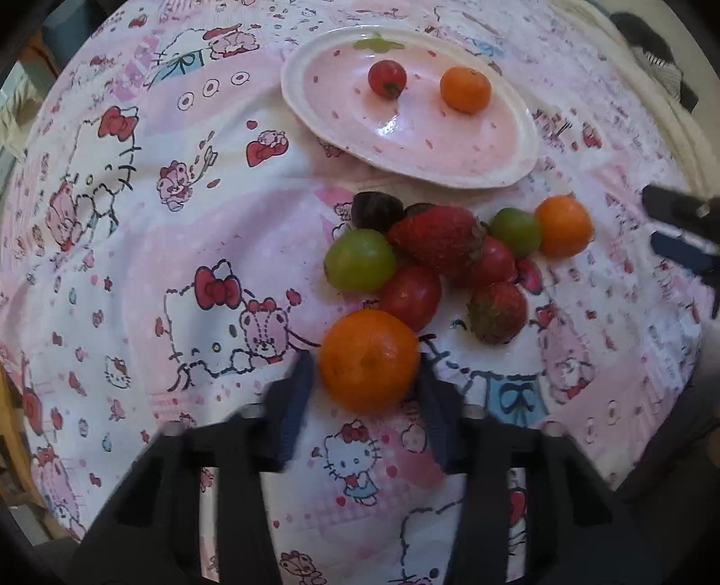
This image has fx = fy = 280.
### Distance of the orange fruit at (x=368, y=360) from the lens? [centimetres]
That's 9.9 centimetres.

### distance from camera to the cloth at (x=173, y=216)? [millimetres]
It's 123 millimetres away.

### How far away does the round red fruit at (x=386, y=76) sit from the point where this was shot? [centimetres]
That's 15.5 centimetres.

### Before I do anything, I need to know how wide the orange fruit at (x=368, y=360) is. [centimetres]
Looks like 3.9 centimetres.

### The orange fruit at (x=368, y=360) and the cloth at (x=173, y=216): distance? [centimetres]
About 12.6 centimetres apart.

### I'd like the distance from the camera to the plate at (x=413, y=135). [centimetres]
Estimated at 17.3 centimetres.

